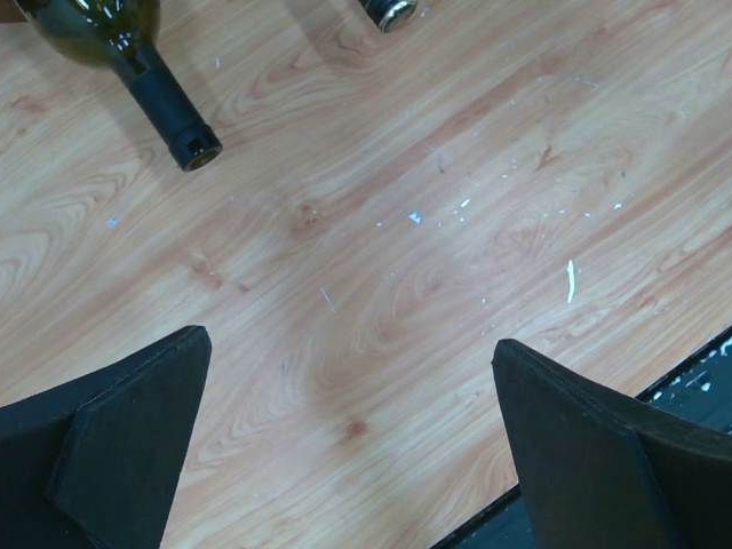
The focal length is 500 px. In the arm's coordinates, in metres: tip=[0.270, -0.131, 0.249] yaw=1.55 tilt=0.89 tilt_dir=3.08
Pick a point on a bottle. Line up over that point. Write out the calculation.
Bottle: at (102, 31)
Going straight down, the gripper lands at: (338, 307)
Error right in the image ≈ -0.139 m
Error up in the image ≈ 0.160 m
Image right, in the arm's axes = (cos(yaw), sin(yaw)) = (cos(1.55), sin(1.55)) = (0.021, 1.000)
Image up, in the arm's axes = (-sin(yaw), cos(yaw)) = (-1.000, 0.021)
Move = error right × image right + error up × image up = -0.139 × (0.021, 1.000) + 0.160 × (-1.000, 0.021) = (-0.163, -0.136) m
Goal = tip + move = (0.270, -0.131) + (-0.163, -0.136) = (0.107, -0.267) m
Distance to move = √((-0.163)² + (-0.136)²) = 0.212 m
Lined up before moving (within 0.02 m)? 0.212 ≥ 0.02, so no
